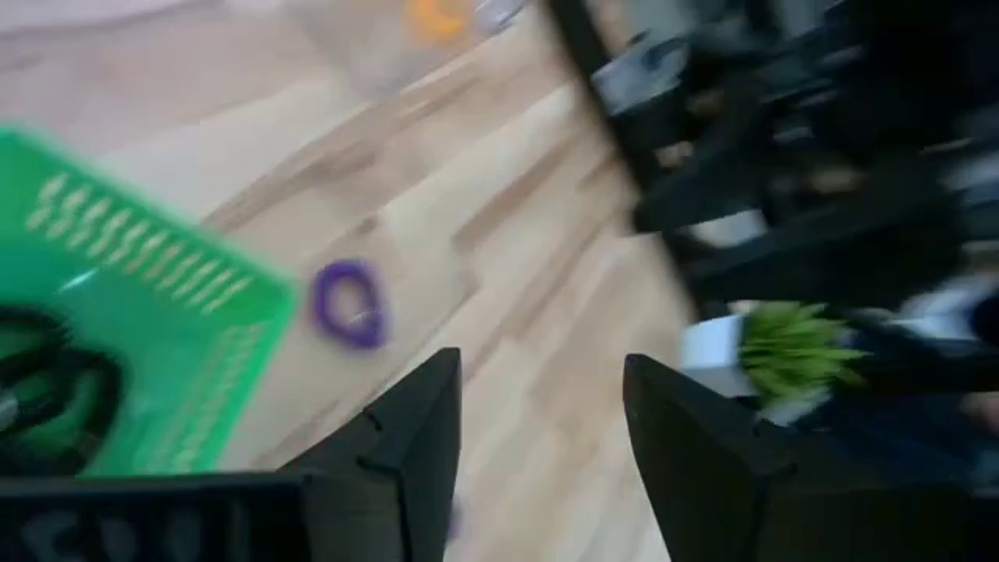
Tell the distance of the fingers tips to the purple spring keychain. Give it in mm. Answer in a sentence. -> The purple spring keychain is 211 millimeters away.
